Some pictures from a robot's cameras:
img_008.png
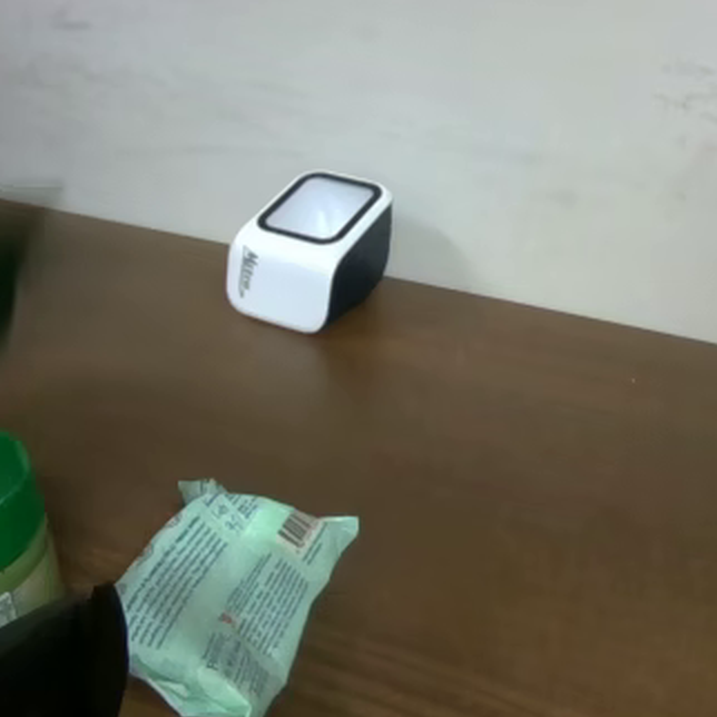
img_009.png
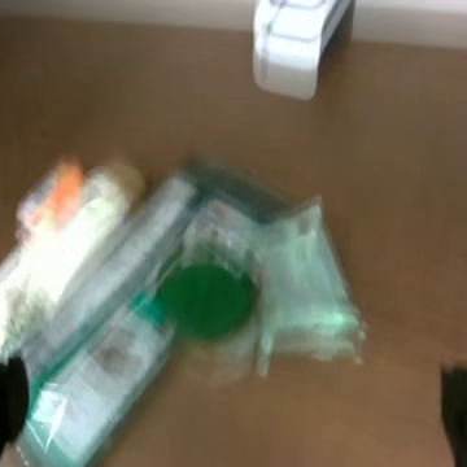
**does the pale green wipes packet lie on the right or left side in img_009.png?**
right

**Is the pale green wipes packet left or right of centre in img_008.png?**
left

